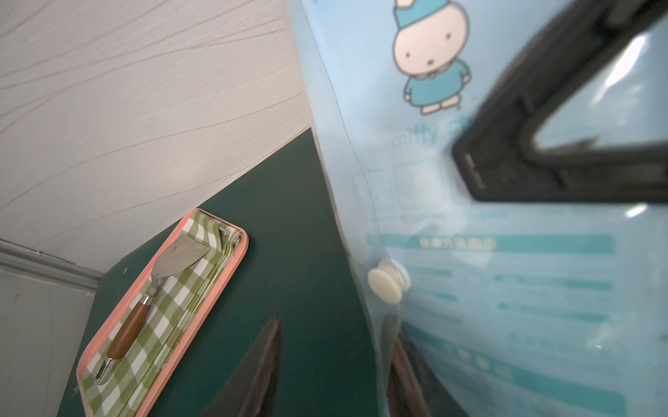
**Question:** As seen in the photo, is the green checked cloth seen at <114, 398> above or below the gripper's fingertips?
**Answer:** The green checked cloth seen at <114, 398> appears below the gripper's fingertips in the photo.

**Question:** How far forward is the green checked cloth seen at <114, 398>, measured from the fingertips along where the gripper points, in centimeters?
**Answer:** Approximately 10.6 cm.

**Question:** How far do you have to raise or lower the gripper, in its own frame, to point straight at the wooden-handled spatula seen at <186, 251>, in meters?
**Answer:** You'd move 0.173 m down.

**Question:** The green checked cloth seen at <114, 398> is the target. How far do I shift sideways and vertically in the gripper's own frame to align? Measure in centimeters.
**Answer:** Go 28.9 cm to the left and 27.3 cm down.

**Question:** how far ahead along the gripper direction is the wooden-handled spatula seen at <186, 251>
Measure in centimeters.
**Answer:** Roughly 27.4 cm ahead of the tips.

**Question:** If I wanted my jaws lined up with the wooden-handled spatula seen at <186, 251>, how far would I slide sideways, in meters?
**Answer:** Estimate: 0.257 m to the left.

